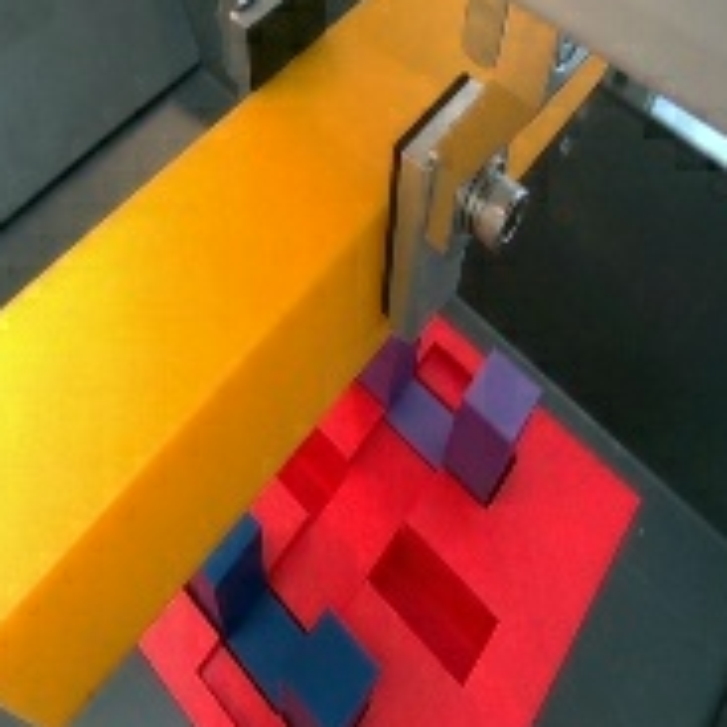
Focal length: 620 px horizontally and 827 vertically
Of the two, the spot at (160, 160) and the spot at (442, 502), which one is farther back? Answer: spot at (160, 160)
Report the depth value at the spot at (299, 97). Report lengths in meters. Number only. Answer: 0.130
Compute the depth of the spot at (526, 645) in camera coordinates. Report lengths in meters. Number only. Answer: 0.323
Who's farther from the camera here, the spot at (585, 685) or the spot at (288, 367)? Answer: spot at (585, 685)
How far is the spot at (585, 685) away from the spot at (160, 160)? Report lengths in meters. Number only. Answer: 0.429
